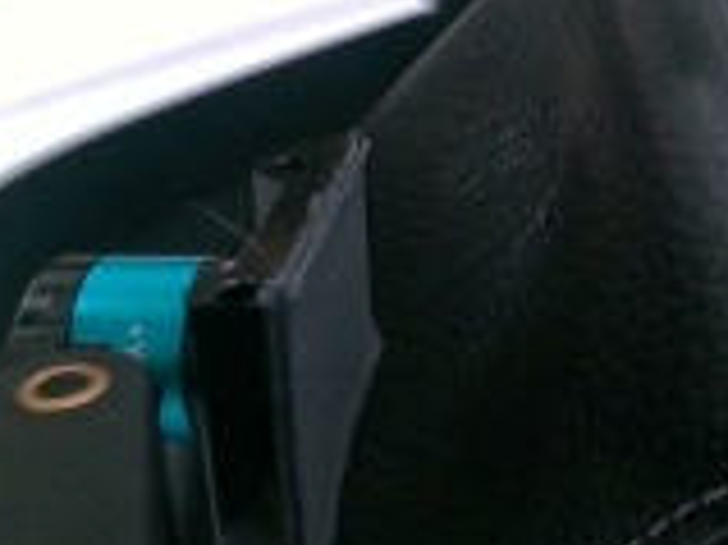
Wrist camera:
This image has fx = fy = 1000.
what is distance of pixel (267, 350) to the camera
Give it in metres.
about 0.078 metres
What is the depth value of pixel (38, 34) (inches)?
about 10.4 inches
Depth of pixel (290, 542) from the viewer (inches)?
about 3.3 inches
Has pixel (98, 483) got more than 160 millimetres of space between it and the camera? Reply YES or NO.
NO
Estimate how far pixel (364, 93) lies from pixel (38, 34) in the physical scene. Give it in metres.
about 0.099 metres
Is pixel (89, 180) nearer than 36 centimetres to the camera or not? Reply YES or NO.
YES
